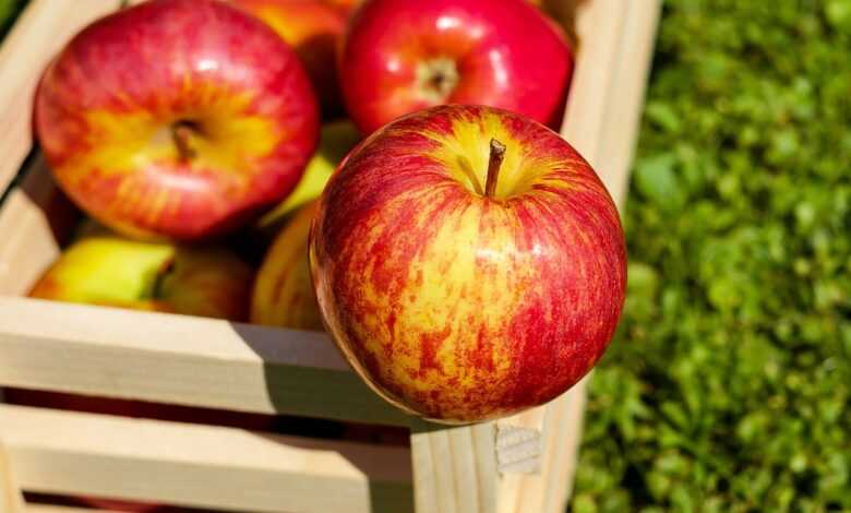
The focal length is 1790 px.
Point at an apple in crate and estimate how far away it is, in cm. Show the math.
Position in the image: (467, 263)
Endpoints: (358, 147), (578, 379)
Apparent size = √((578 − 358)² + (379 − 147)²) = 320 px
Actual size ≈ 7.7 cm
Distance = focal length × actual size / apparent size = 1790 × 7.7 / 320 = 43.1 cm
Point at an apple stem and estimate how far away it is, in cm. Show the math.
Position in the image: (494, 167)
Endpoints: (489, 197), (498, 141)
Apparent size = √((498 − 489)² + (197 − 141)²) = 57 px
Actual size ≈ 1.4 cm
Distance = focal length × actual size / apparent size = 1790 × 1.4 / 57 = 44.0 cm
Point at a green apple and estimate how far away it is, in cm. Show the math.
Position in the image: (150, 278)
Endpoints: (47, 272), (250, 285)
Apparent size = √((250 − 47)² + (285 − 272)²) = 203 px
Actual size ≈ 6.5 cm
Distance = focal length × actual size / apparent size = 1790 × 6.5 / 203 = 57.3 cm
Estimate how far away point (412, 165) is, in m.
0.436
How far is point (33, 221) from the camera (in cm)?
58.6
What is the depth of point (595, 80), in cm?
55.6
